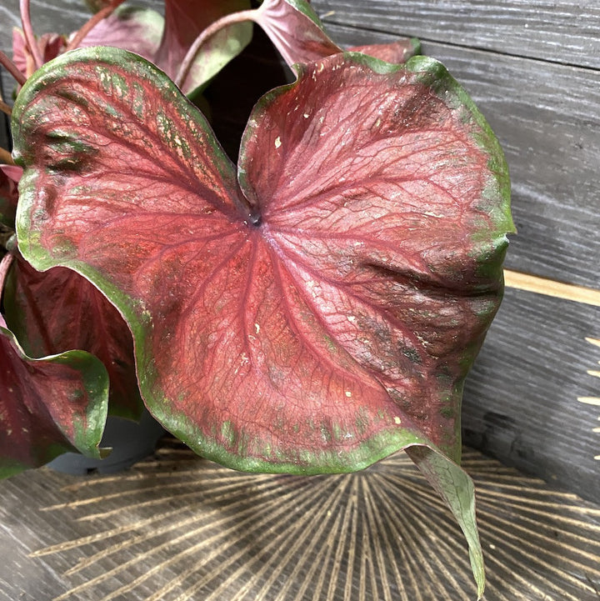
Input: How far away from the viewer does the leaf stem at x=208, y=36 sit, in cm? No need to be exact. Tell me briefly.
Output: The camera sees the leaf stem at x=208, y=36 at a depth of 43cm.
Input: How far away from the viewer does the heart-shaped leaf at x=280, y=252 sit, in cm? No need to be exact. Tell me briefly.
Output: The camera sees the heart-shaped leaf at x=280, y=252 at a depth of 37cm.
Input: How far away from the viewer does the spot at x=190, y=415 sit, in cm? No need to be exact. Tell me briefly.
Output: The camera sees the spot at x=190, y=415 at a depth of 34cm.
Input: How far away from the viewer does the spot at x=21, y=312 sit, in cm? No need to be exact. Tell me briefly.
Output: The camera sees the spot at x=21, y=312 at a depth of 40cm.
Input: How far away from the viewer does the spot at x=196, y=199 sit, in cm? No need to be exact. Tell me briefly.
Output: The camera sees the spot at x=196, y=199 at a depth of 37cm.
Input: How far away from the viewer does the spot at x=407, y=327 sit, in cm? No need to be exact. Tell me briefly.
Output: The camera sees the spot at x=407, y=327 at a depth of 36cm.
